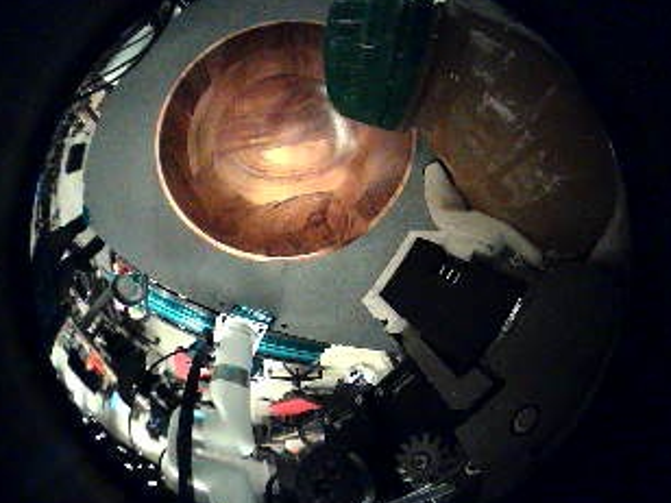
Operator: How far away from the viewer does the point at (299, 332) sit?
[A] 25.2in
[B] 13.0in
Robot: [B] 13.0in
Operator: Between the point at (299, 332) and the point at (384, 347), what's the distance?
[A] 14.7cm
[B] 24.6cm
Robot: [B] 24.6cm
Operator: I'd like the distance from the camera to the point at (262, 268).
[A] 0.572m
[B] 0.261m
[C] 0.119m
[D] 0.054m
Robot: [B] 0.261m
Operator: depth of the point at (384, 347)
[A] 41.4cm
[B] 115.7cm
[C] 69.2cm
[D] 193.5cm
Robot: [A] 41.4cm
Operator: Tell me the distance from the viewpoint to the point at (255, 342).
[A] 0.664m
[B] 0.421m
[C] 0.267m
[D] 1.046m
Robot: [B] 0.421m
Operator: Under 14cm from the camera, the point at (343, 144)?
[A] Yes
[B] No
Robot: [B] No
